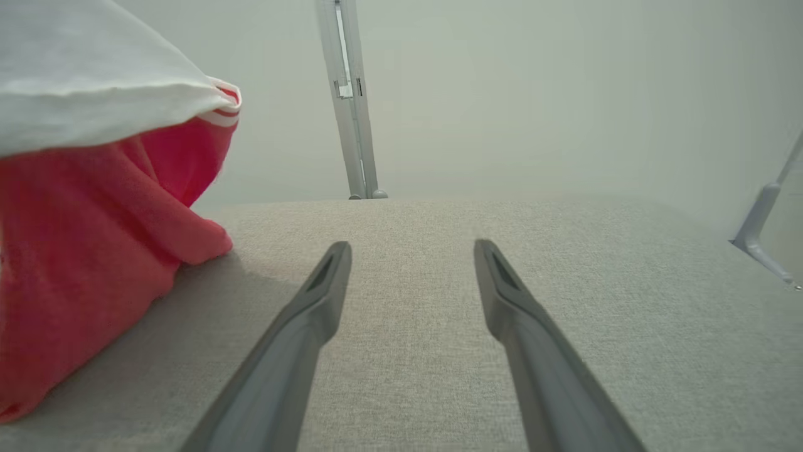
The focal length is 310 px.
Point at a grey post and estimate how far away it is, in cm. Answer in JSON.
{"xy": [352, 100], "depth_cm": 62.3}
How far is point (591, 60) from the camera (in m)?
0.570
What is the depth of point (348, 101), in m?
0.624
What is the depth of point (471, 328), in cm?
23.5
